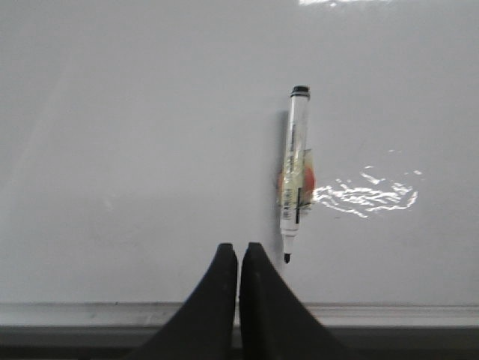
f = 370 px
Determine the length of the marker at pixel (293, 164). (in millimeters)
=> 141 millimeters
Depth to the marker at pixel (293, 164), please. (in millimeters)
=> 298 millimeters
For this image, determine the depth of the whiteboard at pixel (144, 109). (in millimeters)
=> 324 millimeters
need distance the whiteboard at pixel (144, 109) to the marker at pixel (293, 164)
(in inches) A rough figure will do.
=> 5 inches
